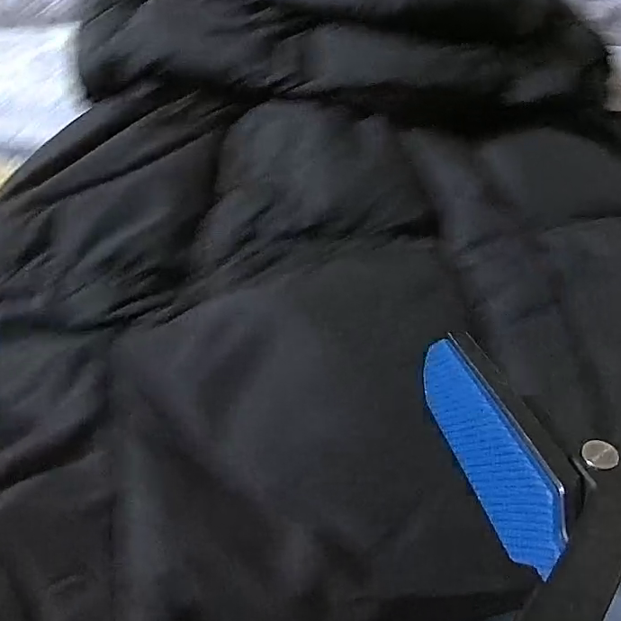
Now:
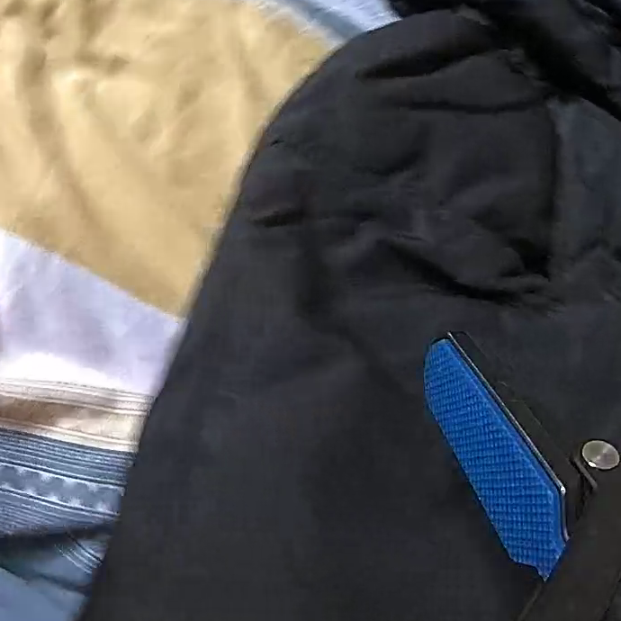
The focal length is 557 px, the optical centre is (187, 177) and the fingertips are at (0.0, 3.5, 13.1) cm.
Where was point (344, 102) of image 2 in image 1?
out of view
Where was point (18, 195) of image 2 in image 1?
out of view
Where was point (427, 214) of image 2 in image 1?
[52, 282]
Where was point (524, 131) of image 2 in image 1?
[163, 173]
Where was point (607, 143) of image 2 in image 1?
[278, 136]
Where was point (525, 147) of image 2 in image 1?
[160, 187]
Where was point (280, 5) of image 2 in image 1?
out of view
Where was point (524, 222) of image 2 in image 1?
[154, 252]
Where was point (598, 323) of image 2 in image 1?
[227, 315]
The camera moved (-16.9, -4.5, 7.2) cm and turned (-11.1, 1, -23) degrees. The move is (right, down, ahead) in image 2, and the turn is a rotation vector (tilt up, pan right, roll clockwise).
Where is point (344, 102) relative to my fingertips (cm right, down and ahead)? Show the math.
Match in image 1: out of view, so can't triangulate
Estimated depth ≈ 21.6 cm
Right of the camera ≈ 6.3 cm
Down from the camera ≈ -3.0 cm
Offset = (right, down, depth) - fingertips = (6.3, -3.0, 21.6) - (0.0, 3.5, 13.1) = (6.3, -6.5, 8.5) cm
Between the fingers? no
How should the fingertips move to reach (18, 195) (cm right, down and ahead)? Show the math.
Match in image 1: out of view, so can't triangulate
Estimated depth ≈ 21.0 cm
Right of the camera ≈ -6.6 cm
Down from the camera ≈ 0.7 cm
Offset = (right, down, depth) - fingertips = (-6.6, 0.7, 21.0) - (0.0, 3.5, 13.1) = (-6.6, -2.8, 7.9) cm
Between the fingers? no
